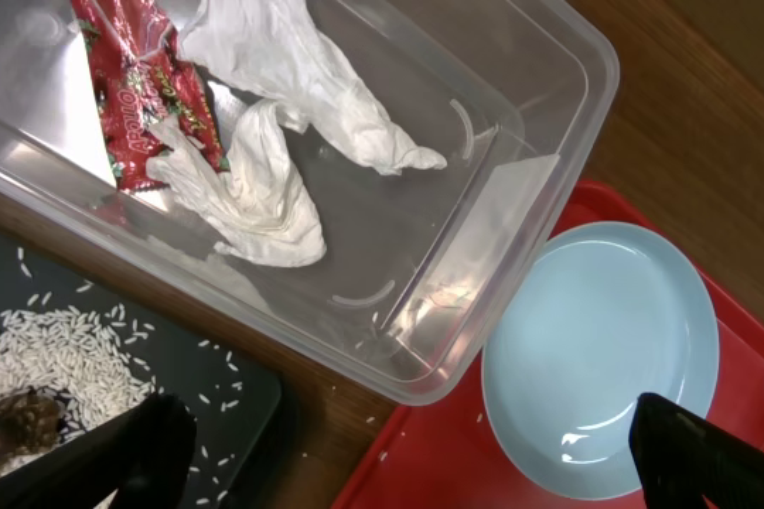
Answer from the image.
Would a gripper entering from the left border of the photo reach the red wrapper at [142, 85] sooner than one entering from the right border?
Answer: Yes
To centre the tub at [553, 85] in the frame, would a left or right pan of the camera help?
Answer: Right
